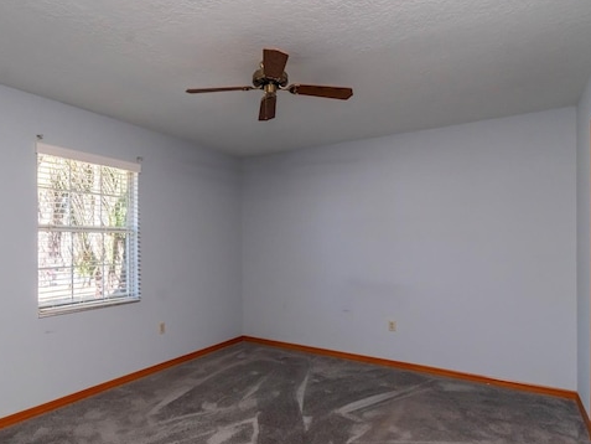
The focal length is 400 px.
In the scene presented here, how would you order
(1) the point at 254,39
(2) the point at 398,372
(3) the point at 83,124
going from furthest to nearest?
(2) the point at 398,372
(3) the point at 83,124
(1) the point at 254,39

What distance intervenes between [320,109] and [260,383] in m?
2.47

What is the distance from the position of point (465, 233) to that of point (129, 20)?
11.0 ft

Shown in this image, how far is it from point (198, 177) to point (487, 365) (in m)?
3.48

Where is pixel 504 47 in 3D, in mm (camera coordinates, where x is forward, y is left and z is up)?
(2438, -1193, 999)

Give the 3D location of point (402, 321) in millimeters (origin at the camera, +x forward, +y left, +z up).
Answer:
(4232, -1084, -1030)

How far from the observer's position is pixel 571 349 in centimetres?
353

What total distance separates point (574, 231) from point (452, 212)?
3.10 ft

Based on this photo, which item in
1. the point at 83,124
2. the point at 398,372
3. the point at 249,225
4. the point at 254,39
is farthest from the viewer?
the point at 249,225

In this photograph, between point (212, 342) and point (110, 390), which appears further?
point (212, 342)

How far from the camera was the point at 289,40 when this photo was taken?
7.34 feet

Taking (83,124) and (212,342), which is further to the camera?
(212,342)

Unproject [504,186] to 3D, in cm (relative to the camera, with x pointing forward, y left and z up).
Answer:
(382, -188, 32)

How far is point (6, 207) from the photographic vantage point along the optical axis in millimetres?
2737

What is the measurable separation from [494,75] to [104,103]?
2895 millimetres

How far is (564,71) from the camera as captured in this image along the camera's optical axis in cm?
282

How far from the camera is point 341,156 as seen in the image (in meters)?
4.61

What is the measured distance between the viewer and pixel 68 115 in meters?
3.17

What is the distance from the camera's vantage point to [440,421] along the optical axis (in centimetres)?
296

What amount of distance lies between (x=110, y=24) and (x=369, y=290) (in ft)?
11.3

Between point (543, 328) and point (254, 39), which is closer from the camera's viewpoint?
point (254, 39)

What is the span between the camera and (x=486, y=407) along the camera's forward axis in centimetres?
324

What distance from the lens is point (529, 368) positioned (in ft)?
12.0
